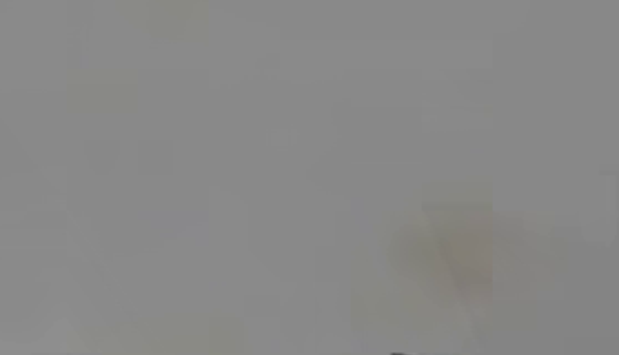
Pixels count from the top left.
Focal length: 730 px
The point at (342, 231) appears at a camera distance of 62.6 cm.
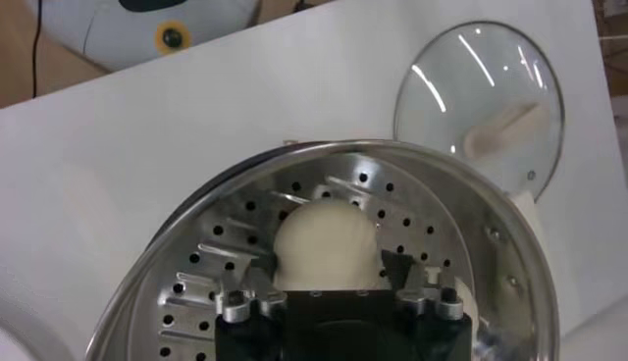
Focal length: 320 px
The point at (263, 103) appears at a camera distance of 37.4 cm.
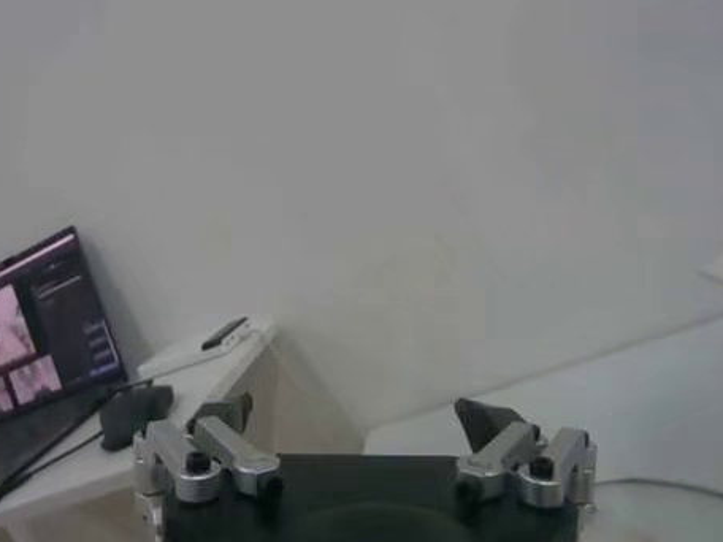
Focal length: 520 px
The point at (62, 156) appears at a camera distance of 75.4 cm.
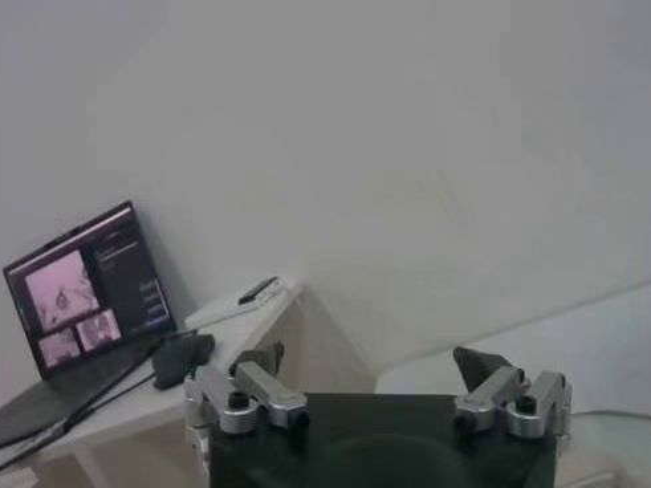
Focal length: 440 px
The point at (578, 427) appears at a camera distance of 43.7 cm.
